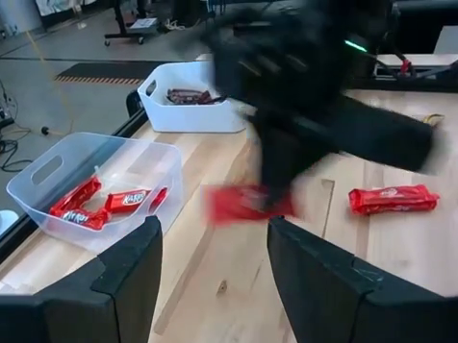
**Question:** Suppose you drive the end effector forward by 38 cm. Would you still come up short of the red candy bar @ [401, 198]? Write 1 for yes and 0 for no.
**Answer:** 0

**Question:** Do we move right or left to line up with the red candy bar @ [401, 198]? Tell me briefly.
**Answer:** Easy: right.

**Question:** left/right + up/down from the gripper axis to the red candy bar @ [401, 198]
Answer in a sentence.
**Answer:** You'd move 23.5 cm right and 9.0 cm down.

